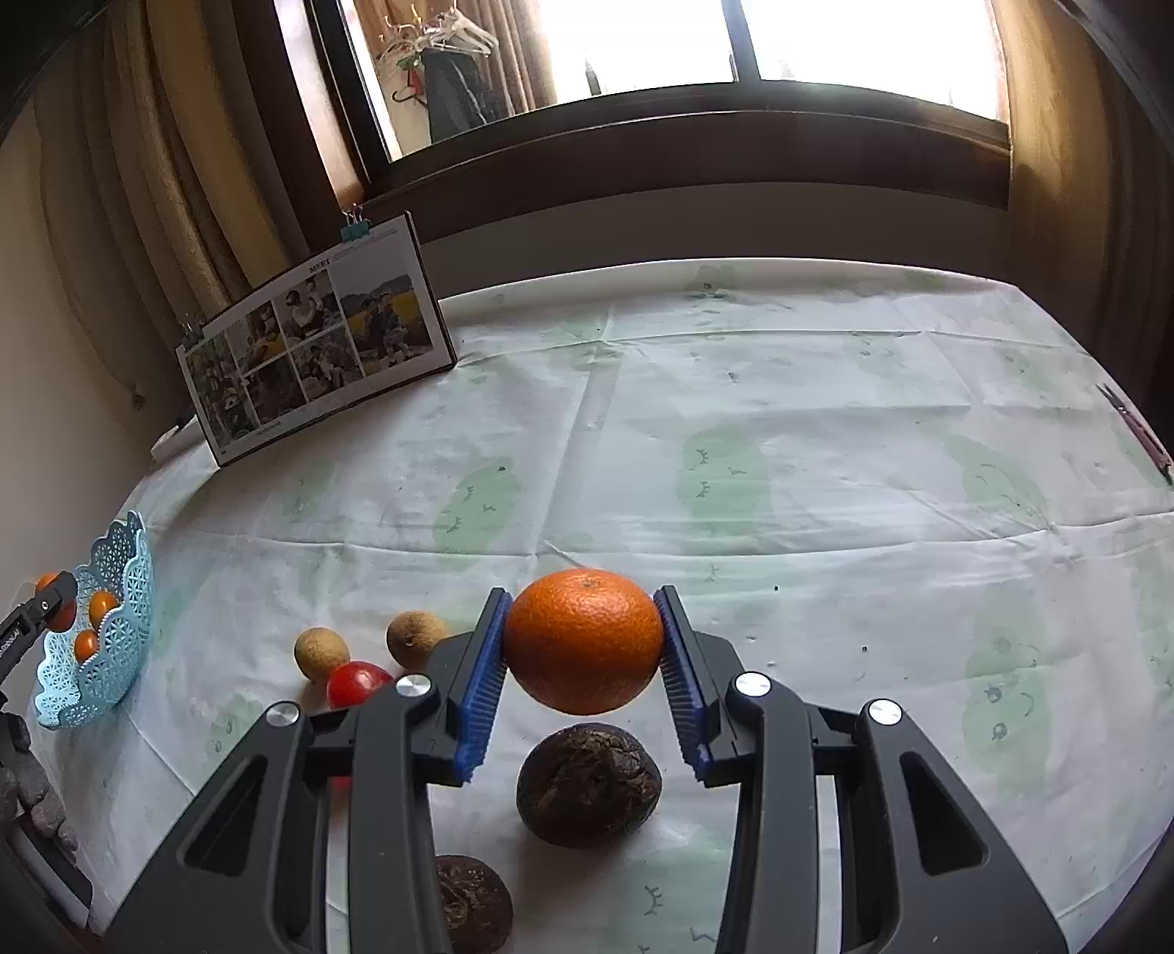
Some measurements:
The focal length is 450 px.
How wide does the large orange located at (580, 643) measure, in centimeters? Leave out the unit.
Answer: 3.7
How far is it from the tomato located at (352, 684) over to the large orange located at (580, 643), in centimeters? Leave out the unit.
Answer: 10.6
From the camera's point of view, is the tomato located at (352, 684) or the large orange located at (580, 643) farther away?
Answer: tomato
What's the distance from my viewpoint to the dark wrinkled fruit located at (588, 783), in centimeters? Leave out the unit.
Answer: 10.3
